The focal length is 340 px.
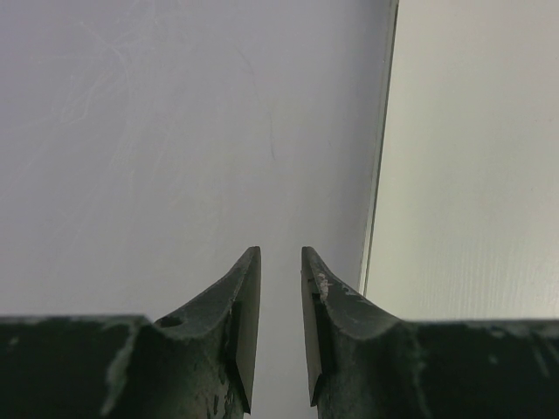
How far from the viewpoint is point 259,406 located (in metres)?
0.465

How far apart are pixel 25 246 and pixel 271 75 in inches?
12.57

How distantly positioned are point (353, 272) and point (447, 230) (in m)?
0.186

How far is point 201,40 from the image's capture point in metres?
0.372

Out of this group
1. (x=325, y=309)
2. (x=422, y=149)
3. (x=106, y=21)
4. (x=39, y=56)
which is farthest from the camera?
(x=422, y=149)

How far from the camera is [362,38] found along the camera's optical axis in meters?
0.508

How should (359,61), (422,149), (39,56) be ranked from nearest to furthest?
(39,56) < (422,149) < (359,61)

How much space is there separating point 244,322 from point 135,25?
35.2 centimetres

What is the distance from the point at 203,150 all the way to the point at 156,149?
5.1cm

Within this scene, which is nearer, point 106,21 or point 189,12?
point 106,21

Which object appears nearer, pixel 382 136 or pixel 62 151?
pixel 62 151

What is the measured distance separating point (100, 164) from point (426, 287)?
1.245ft

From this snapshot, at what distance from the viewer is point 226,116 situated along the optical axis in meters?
0.398

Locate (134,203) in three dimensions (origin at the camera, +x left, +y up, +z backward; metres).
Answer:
(0.154, 0.005, -0.349)

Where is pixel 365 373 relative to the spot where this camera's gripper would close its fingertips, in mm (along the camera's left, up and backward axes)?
(-13, -3, 103)

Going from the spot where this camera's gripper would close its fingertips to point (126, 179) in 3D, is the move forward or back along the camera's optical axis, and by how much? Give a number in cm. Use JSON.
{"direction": "forward", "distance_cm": 19.2}

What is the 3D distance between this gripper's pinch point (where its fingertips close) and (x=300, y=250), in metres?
0.332

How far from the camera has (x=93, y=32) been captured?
314 millimetres

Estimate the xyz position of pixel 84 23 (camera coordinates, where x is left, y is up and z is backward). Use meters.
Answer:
(0.184, 0.170, -0.309)

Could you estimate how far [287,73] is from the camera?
1.444 feet

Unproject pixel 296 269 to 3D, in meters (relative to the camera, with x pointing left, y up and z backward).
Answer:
(-0.016, -0.085, -0.478)

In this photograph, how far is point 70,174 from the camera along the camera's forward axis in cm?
31.3

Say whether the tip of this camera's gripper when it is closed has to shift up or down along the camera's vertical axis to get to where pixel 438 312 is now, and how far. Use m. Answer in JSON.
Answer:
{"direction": "down", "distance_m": 0.099}

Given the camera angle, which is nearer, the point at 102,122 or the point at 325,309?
the point at 325,309

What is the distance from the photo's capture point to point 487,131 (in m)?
0.361

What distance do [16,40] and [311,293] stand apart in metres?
0.342

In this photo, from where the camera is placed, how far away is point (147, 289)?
1.193 feet
